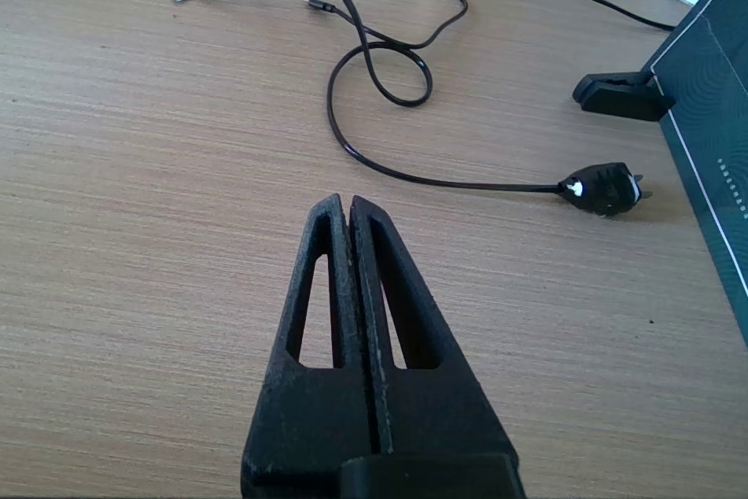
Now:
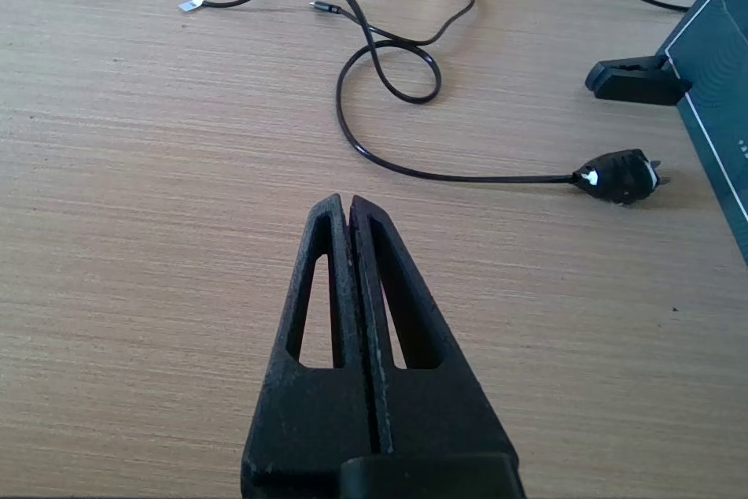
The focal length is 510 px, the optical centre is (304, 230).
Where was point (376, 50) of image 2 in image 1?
[369, 51]
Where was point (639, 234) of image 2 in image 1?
[619, 246]
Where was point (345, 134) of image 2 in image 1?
[335, 134]
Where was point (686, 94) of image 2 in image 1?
[669, 111]
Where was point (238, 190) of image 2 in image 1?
[225, 185]
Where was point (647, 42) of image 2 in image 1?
[633, 57]
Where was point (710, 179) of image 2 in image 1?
[689, 195]
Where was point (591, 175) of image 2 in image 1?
[576, 186]
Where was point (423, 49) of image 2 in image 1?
[416, 52]
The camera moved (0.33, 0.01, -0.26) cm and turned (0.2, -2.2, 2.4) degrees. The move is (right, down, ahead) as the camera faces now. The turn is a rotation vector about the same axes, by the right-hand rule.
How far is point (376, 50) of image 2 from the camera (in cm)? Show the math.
In image 1: (369, 51)
Lens distortion: small
Without the rotation = (369, 51) rotated by (-0.2, 2.2, -2.4) degrees = (381, 49)
Shift in x = 381 - 376 = 5 px, too small to triangulate
Depth by eye ≈ 37.9 cm
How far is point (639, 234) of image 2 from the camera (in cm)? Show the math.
In image 1: (619, 246)
Lens distortion: small
Without the rotation = (619, 246) rotated by (-0.2, 2.2, -2.4) degrees = (647, 234)
Shift in x = 647 - 639 = 8 px, too small to triangulate
Depth by eye ≈ 30.0 cm
